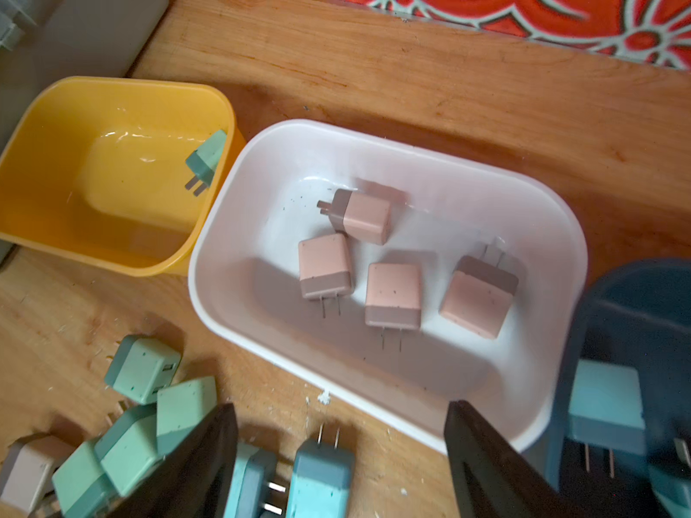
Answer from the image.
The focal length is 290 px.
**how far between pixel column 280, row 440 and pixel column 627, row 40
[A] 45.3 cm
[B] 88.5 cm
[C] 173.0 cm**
[A] 45.3 cm

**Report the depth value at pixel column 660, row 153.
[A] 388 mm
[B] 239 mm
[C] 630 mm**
[B] 239 mm

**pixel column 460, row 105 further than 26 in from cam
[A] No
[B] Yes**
[A] No

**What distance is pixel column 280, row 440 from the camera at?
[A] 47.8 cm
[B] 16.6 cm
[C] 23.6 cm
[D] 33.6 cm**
[C] 23.6 cm

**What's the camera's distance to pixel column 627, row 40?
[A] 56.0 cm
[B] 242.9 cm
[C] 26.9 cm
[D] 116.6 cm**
[C] 26.9 cm

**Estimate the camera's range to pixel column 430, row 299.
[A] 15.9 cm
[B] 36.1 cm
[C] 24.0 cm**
[C] 24.0 cm

